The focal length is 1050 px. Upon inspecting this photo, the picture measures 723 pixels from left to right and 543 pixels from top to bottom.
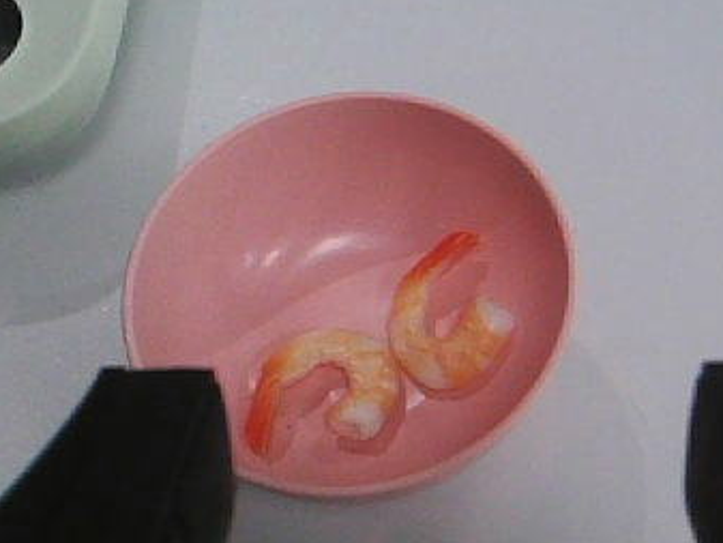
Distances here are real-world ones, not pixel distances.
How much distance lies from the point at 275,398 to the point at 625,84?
0.614 ft

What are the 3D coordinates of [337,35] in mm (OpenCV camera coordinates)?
(-10, -100, 441)

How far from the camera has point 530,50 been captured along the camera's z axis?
1.403 feet

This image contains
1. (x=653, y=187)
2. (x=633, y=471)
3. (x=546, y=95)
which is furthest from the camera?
(x=546, y=95)

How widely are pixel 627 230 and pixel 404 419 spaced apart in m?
0.110

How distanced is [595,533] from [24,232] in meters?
0.232

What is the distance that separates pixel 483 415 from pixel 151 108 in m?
0.192

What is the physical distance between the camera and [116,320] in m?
0.389

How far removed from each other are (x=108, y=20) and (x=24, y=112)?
0.049 metres

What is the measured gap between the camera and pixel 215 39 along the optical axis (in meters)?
0.445

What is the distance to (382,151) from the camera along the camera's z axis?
0.365 m

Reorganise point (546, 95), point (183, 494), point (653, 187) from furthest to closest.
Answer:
point (546, 95)
point (653, 187)
point (183, 494)

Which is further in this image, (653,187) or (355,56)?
(355,56)

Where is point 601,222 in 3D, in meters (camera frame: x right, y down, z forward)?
(0.089, -0.018, 0.386)

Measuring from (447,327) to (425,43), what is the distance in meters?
0.137

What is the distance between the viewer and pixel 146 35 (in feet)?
1.477

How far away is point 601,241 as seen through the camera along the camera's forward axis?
0.382 meters

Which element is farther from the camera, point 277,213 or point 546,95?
point 546,95

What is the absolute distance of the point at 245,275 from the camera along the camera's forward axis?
0.368 m

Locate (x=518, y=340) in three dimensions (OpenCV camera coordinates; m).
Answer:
(0.050, 0.022, 0.341)

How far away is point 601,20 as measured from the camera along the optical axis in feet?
1.415

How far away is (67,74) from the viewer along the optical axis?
0.368 metres

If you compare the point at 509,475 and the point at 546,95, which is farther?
the point at 546,95
